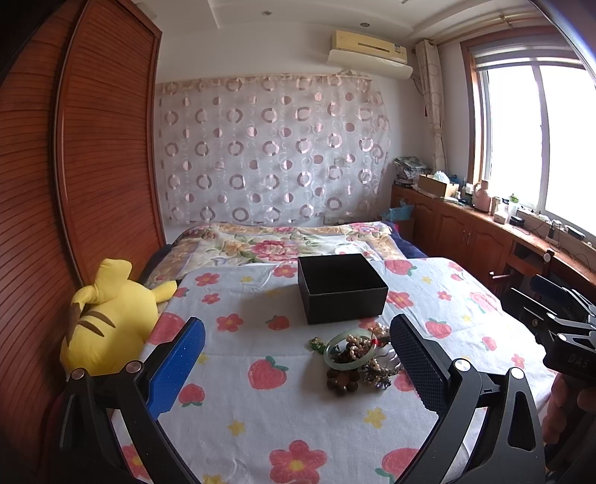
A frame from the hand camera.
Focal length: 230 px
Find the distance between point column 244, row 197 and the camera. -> Somewhere near 83.4 inches.
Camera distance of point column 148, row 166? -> About 39.7 inches from the camera.
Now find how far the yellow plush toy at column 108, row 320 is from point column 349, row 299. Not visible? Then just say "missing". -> That's roughly 23.4 inches.
